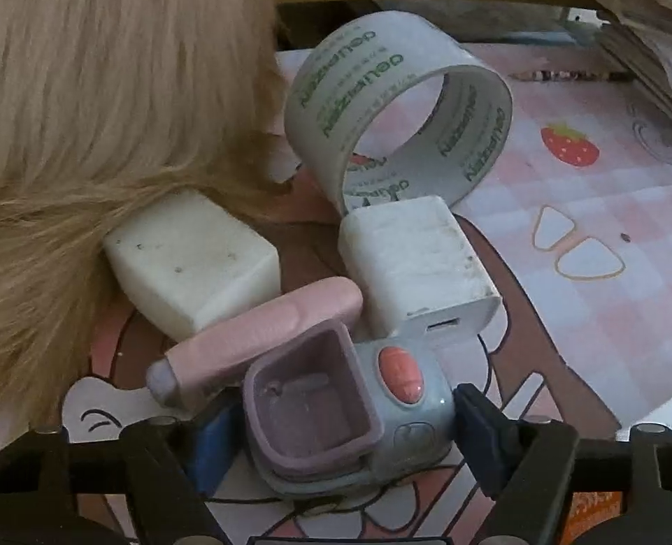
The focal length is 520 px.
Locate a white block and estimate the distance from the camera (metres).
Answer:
[191,263], 0.167 metres

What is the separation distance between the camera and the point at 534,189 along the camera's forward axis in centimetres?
24.8

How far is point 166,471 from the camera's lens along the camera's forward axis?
0.257ft

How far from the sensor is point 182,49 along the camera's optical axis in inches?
5.69

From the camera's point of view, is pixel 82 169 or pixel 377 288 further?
pixel 377 288

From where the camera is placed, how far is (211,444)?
10.5cm

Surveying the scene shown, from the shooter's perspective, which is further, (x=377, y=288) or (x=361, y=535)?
(x=377, y=288)

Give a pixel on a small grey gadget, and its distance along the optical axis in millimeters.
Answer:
(352, 417), 119 millimeters

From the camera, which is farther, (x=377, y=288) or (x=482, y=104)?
(x=482, y=104)

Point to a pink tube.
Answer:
[254,340]

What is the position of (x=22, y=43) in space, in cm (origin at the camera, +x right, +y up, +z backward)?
(-8.1, 5.9, -10.7)

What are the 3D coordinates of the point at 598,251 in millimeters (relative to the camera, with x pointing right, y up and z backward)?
(124, 10, -225)

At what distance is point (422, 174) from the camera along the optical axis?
0.772 ft

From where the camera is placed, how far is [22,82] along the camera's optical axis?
113 millimetres

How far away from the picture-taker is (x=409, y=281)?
0.173 m

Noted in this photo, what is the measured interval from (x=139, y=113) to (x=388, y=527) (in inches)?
5.71

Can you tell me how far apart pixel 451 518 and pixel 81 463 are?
0.372 feet

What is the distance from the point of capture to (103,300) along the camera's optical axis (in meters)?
0.181

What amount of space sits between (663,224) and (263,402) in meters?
0.236

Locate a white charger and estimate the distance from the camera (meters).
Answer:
[418, 263], 0.178 meters

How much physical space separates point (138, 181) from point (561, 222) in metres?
0.189

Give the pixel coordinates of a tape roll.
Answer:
[401,110]
